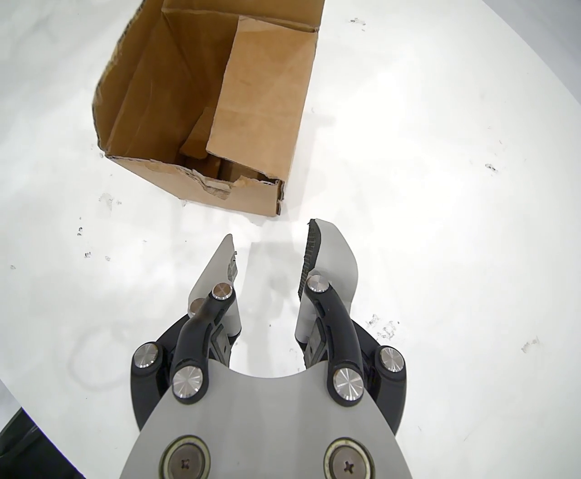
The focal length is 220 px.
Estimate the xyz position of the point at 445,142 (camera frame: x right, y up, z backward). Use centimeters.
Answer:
(15.1, 8.5, -17.2)

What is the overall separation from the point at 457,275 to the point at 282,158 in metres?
0.18

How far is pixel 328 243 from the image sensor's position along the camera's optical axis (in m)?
0.09

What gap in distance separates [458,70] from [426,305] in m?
0.21

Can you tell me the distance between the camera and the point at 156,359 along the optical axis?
73 millimetres

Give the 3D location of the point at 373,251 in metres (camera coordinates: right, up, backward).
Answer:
(0.083, -0.009, -0.172)

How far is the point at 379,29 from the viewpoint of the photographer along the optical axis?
6.91 inches

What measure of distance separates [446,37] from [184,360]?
31.4 cm

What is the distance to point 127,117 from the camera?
0.361ft

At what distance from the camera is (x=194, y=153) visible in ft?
0.55

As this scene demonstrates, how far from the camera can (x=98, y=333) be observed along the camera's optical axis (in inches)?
7.01

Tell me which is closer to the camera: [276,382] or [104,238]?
[276,382]

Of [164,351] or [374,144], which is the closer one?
[164,351]

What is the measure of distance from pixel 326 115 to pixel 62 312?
0.27 m

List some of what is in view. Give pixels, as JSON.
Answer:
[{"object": "open carton", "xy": [204, 105]}]

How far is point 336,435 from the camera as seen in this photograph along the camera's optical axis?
0.05 meters

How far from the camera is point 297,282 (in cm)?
17.4
